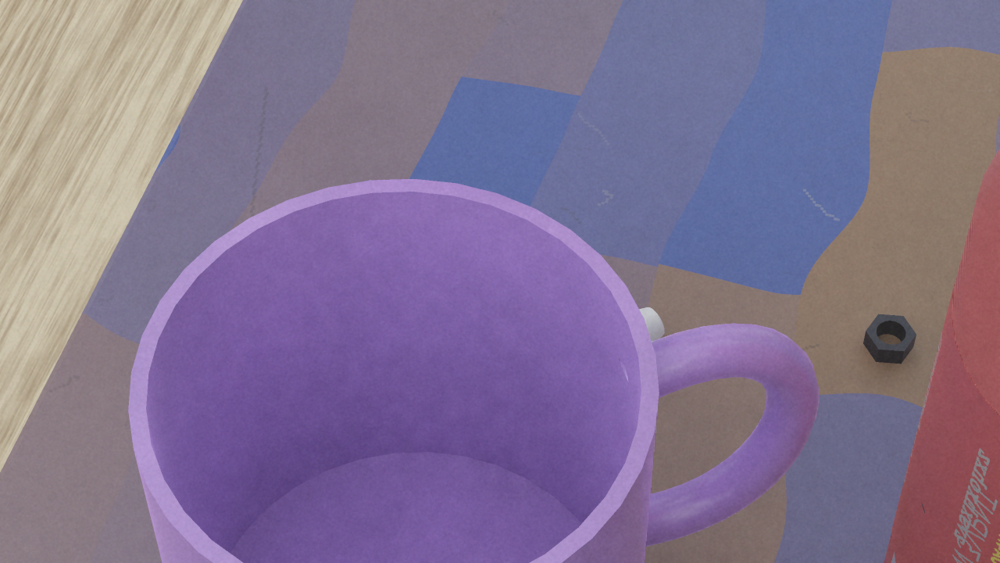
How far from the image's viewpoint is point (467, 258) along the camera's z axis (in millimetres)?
421

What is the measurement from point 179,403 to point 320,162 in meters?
0.13

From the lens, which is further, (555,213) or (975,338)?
(555,213)

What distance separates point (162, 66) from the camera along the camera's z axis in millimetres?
1528

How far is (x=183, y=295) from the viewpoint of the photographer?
39.5cm

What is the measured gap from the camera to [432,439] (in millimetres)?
474

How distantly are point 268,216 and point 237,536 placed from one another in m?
0.09

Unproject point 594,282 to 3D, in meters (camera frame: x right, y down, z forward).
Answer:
(0.017, 0.000, 0.399)

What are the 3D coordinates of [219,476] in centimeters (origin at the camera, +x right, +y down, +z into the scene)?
(-5.5, 3.8, 44.2)

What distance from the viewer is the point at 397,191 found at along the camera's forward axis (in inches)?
16.08

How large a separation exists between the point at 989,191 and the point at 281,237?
0.13 meters

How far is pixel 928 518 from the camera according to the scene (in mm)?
389

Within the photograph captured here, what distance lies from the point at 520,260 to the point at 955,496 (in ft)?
0.30

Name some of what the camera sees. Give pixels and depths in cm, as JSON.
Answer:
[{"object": "nut", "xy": [892, 328], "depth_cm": 49.9}]

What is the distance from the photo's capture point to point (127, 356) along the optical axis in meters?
0.50

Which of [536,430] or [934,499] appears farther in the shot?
[536,430]

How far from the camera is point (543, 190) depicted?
526 mm

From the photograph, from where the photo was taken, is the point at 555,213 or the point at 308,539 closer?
the point at 308,539
